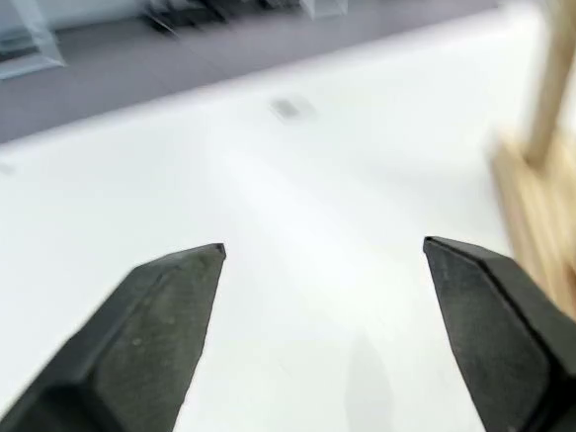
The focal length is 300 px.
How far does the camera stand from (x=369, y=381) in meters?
0.17

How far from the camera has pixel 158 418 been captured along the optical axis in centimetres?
6.1

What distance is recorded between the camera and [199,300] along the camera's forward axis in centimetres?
8.2

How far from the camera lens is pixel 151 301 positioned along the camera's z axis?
0.203ft

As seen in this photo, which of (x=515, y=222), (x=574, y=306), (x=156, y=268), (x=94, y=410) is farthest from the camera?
(x=515, y=222)

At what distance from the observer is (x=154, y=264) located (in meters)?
0.07

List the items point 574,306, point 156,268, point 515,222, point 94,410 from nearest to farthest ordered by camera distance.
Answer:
point 94,410 → point 156,268 → point 574,306 → point 515,222

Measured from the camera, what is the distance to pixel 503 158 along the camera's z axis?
0.28 metres

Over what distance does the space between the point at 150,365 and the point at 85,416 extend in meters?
0.01

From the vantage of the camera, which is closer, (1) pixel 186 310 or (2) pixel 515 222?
(1) pixel 186 310

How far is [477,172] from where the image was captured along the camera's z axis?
1.006 ft

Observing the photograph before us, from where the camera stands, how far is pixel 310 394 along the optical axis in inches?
6.60

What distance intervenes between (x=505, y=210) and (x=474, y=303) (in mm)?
242

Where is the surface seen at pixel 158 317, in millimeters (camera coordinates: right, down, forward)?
(-27, 22, 64)

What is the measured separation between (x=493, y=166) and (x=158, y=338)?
346 millimetres

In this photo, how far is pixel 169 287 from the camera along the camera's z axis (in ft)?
0.22

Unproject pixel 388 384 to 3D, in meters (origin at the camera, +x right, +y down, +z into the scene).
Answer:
(0.060, 0.100, 0.170)

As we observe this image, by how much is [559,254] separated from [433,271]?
0.600ft

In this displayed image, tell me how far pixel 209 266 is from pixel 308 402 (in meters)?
0.12

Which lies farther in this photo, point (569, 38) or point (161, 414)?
point (569, 38)

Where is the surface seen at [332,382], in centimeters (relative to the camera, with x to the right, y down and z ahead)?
(2.7, 10.0, 17.2)

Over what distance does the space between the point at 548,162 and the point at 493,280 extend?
0.28 meters
